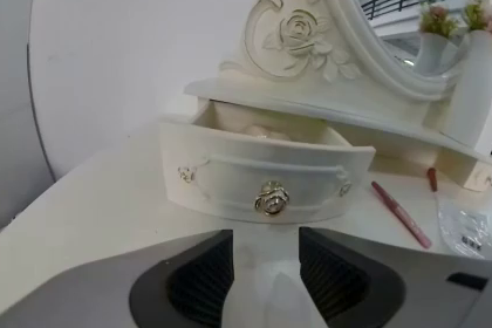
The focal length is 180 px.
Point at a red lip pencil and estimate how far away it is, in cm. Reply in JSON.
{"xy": [398, 212], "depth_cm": 17.4}
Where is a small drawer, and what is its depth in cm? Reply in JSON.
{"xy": [234, 172], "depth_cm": 12.1}
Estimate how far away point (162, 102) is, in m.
0.309
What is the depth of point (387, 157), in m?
0.346
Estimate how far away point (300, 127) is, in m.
0.199
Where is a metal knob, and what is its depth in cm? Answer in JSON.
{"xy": [273, 198], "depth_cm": 12.7}
